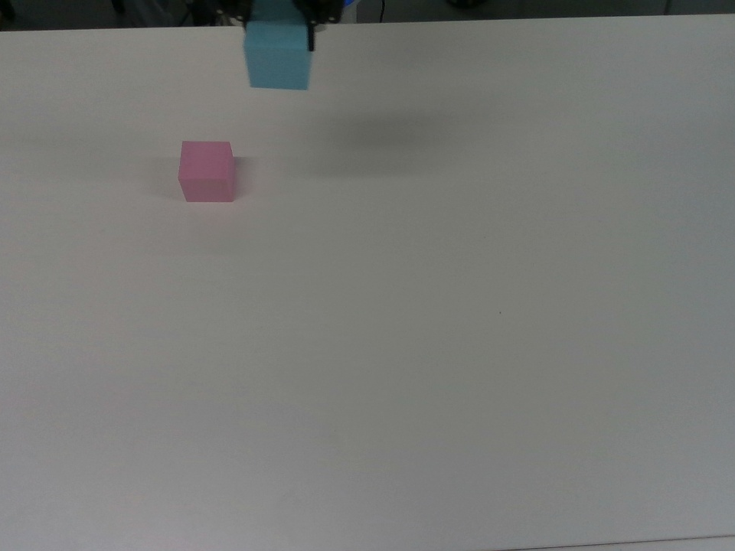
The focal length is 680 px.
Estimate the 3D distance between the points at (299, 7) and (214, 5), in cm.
8.2
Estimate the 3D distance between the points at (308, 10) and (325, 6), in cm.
1.8
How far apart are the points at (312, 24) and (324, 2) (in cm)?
2.3
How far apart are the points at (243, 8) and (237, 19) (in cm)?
1.7
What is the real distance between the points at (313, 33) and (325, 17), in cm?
3.1
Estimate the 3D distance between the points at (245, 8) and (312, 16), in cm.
6.4
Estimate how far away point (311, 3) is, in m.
0.655
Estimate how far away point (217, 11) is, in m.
0.647
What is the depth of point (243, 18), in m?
0.660
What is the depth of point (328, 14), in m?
0.642
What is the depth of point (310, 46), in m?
0.684
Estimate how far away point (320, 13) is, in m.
0.648
